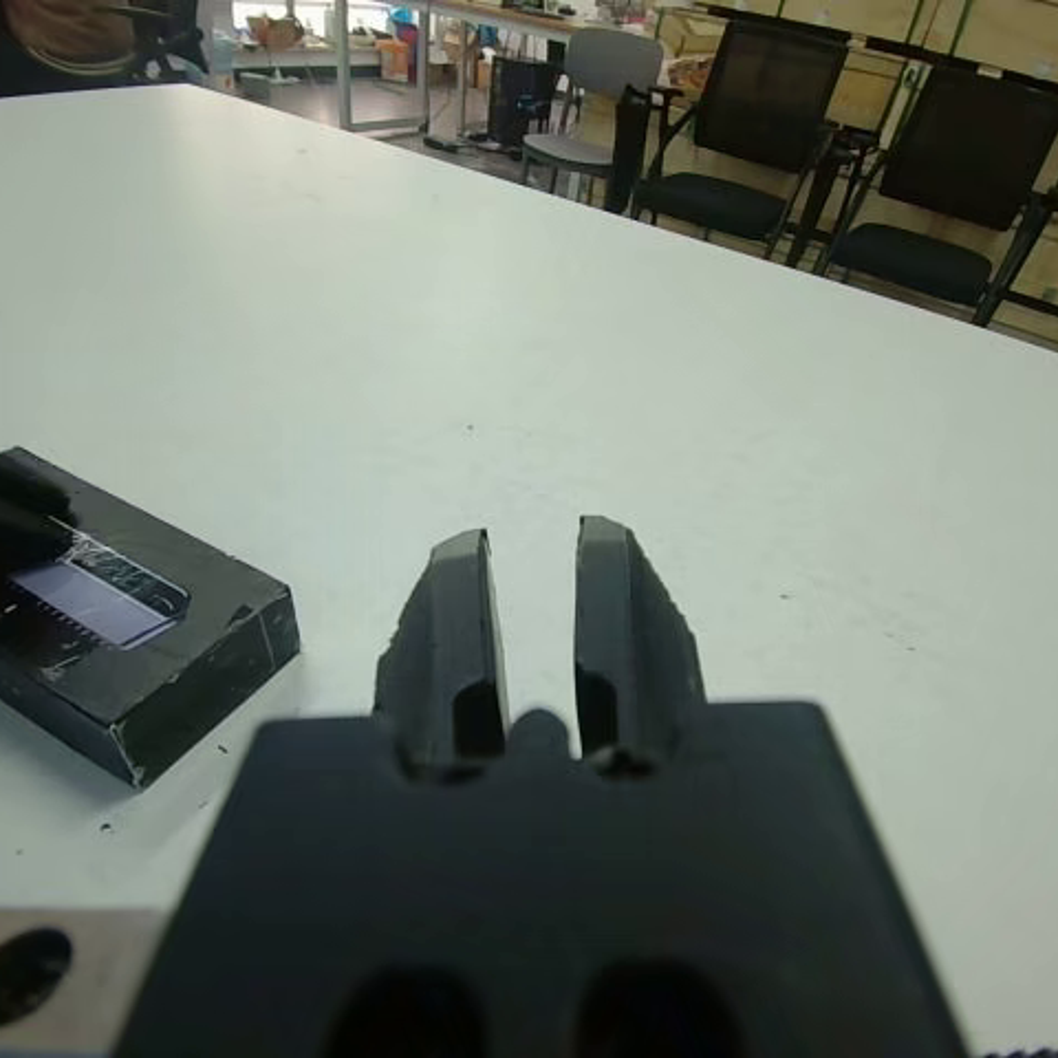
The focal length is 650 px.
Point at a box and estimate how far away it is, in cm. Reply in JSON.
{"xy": [131, 640], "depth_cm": 16.1}
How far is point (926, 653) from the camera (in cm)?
23.4
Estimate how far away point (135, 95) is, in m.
0.711
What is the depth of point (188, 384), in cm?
29.2
